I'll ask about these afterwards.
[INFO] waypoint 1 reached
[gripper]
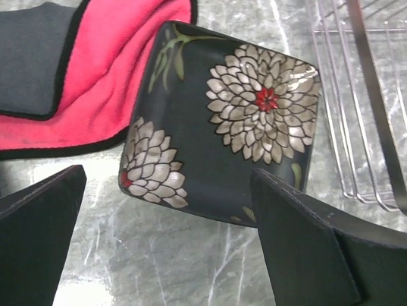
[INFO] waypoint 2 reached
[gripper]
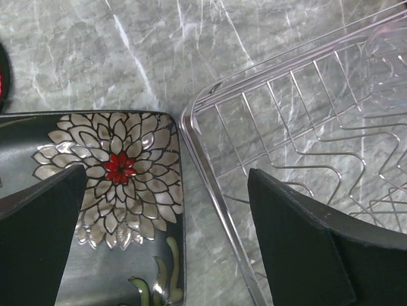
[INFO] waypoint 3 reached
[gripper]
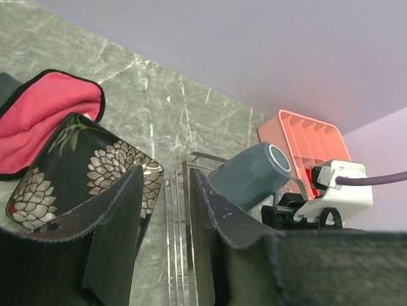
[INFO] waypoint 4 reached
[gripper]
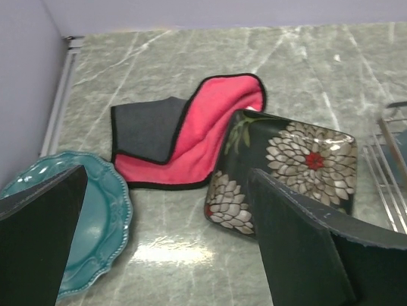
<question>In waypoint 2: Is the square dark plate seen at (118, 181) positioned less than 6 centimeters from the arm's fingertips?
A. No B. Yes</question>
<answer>A</answer>
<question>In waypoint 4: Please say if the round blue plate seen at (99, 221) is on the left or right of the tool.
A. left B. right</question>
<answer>A</answer>
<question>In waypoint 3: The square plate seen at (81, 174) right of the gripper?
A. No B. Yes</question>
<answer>A</answer>
